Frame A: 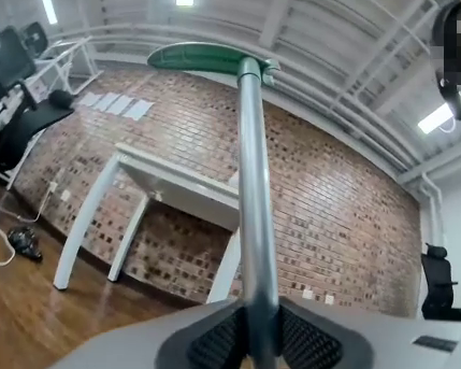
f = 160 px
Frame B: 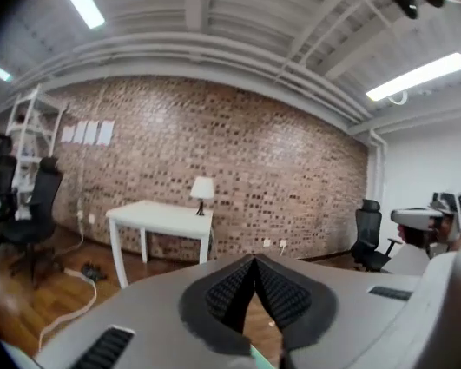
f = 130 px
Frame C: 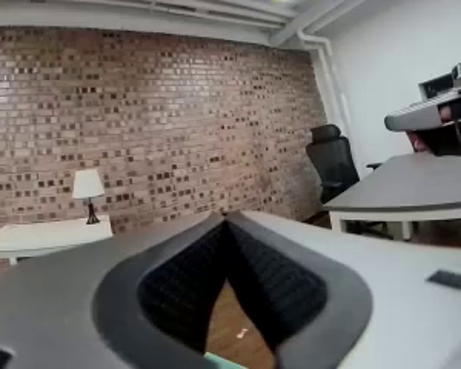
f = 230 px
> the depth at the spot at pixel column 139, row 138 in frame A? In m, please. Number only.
1.48
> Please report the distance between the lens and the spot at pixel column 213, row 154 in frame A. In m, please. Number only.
1.50
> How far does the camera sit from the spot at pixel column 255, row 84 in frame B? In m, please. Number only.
1.46
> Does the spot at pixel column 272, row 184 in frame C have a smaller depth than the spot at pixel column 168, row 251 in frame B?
No.
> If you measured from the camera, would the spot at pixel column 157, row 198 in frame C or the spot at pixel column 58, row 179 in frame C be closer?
spot at pixel column 58, row 179 in frame C
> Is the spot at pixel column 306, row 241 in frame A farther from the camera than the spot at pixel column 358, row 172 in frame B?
No.
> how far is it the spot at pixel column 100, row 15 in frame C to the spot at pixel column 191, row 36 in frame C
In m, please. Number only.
0.92
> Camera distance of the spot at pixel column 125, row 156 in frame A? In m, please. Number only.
0.76
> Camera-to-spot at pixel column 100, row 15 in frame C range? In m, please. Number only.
1.47
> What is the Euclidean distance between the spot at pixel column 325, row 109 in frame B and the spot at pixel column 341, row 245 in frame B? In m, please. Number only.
2.42
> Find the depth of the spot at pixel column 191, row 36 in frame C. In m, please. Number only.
1.97
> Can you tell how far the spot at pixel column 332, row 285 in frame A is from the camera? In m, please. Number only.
1.08
